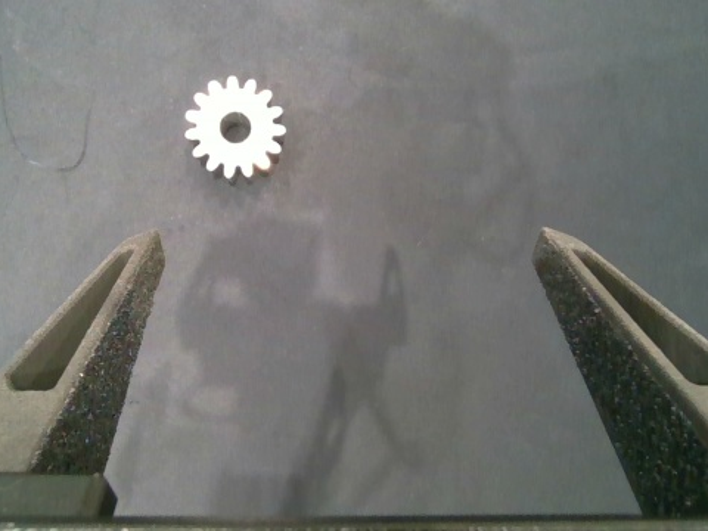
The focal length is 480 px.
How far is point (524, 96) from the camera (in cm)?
27.4
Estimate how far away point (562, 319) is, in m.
0.11
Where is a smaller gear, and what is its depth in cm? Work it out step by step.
Location: (236, 130)
Edge pixels: (227, 81), (242, 174)
Size in the image = √((242 − 227)² + (174 − 81)²) = 94 px
True size ≈ 4.6 cm
Depth = focal length × true size / size in the image = 480 × 4.6 / 94 = 23.5 cm
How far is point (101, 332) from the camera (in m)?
0.09
